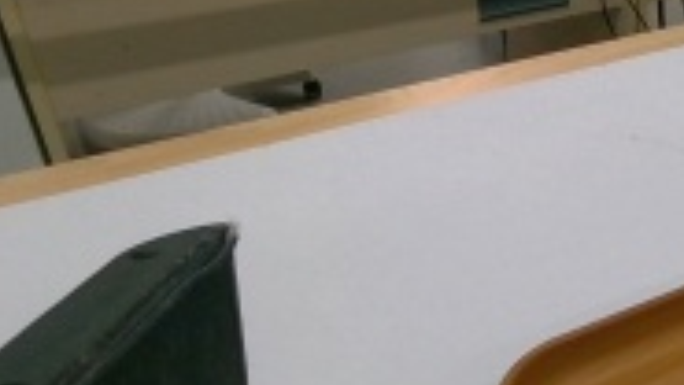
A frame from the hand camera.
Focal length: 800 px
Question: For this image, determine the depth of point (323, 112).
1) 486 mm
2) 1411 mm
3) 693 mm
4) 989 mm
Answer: 1)

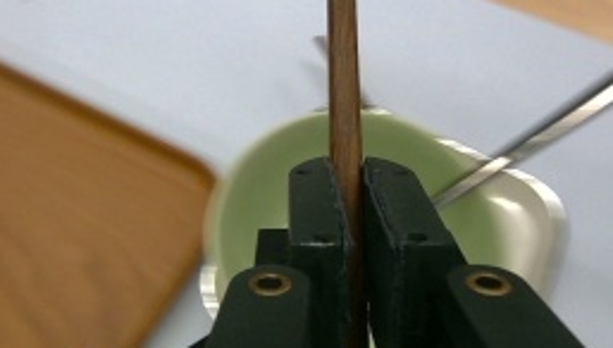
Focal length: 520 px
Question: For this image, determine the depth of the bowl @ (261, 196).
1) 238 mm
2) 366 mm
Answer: 1)

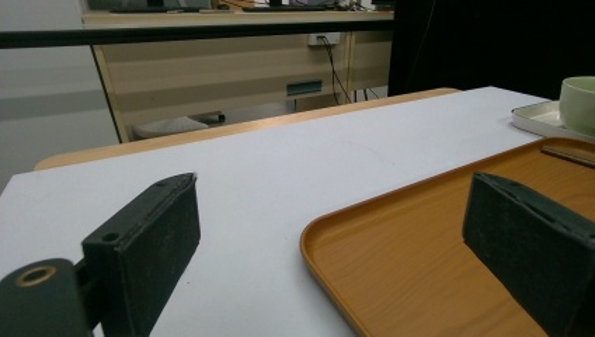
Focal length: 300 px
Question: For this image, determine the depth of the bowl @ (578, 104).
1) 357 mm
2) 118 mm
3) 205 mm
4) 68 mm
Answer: 1)

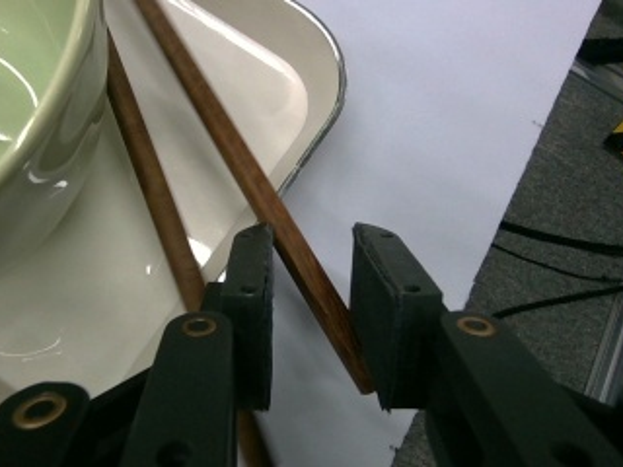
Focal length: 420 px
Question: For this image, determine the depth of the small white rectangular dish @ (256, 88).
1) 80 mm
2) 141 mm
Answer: 2)

